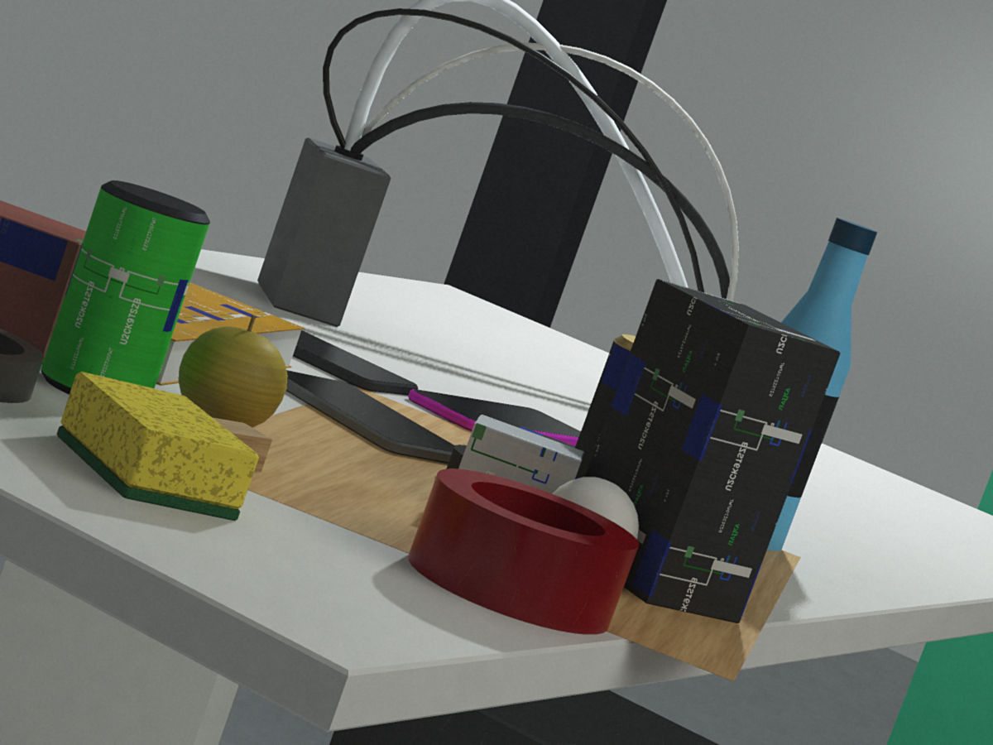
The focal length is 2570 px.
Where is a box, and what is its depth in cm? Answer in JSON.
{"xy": [708, 444], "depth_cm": 145.7}
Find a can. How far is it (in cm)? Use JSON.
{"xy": [126, 287], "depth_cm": 146.7}
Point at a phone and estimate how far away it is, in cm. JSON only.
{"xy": [505, 412], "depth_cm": 191.5}
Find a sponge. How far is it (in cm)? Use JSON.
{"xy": [156, 447], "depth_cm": 128.5}
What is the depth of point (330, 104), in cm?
211.6
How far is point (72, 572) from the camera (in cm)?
119.5
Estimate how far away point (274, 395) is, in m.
1.524
